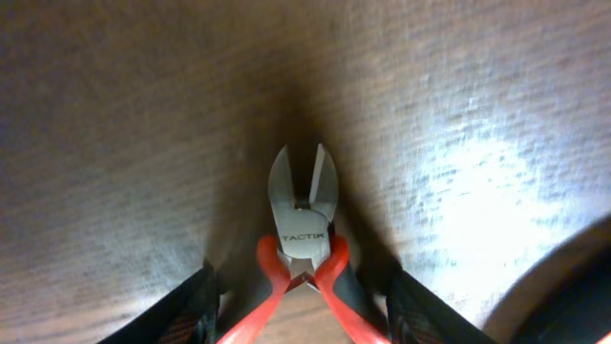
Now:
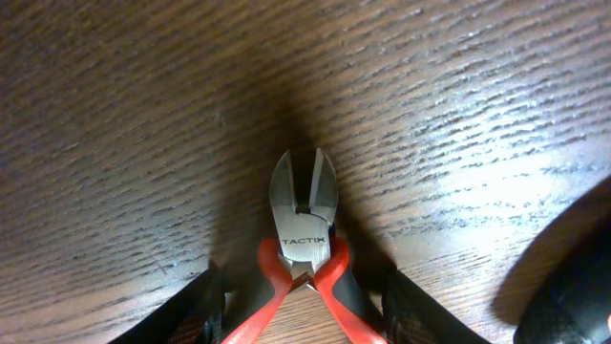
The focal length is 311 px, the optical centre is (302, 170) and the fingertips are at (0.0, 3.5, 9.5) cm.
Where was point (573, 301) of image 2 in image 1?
[552, 339]
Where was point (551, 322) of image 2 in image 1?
out of view
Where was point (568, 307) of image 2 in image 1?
[550, 342]
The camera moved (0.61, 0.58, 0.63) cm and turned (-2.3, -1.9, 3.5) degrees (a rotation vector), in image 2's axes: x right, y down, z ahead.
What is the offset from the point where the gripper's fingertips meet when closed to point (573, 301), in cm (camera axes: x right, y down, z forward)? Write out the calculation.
In image 1: (552, 339)
Lens distortion: small
With the camera's turn undone = (552, 339) rotated by (2.3, 1.9, -3.5) degrees = (574, 312)
Disparity in y = 312 - 301 = 11 px
Pixels from centre = 312 - 170 = 142 px
Depth = (focal length * move down - pixels from centre * move ahead) / disparity = (311 * 0.58 - 142 * 0.63) / 11 = (180.38 - 89.46) / 11 = 90.92 / 11 = 8.3 cm
Right of the camera = (x - centre x) * depth / focal length = (573 - 302) * 8.3 / 311 = 7.2 cm
Down from the camera = (y - centre y) * depth / focal length = (301 - 170) * 8.3 / 311 = 3.5 cm
Offset = (right, down, depth) - fingertips = (7.2, 3.5, 8.3) - (0.0, 3.5, 9.5) = (7.2, 0.0, -1.2) cm
Between the fingers? no
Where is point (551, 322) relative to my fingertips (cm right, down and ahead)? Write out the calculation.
In image 1: out of view, so can't triangulate
Depth by eye ≈ 9.1 cm
Right of the camera = (x - centre x) * depth / focal length = (551 - 302) * 9.1 / 311 = 7.3 cm
Down from the camera = (y - centre y) * depth / focal length = (322 - 170) * 9.1 / 311 = 4.4 cm
Offset = (right, down, depth) - fingertips = (7.3, 4.4, 9.1) - (0.0, 3.5, 9.5) = (7.3, 0.9, -0.4) cm
Between the fingers? no
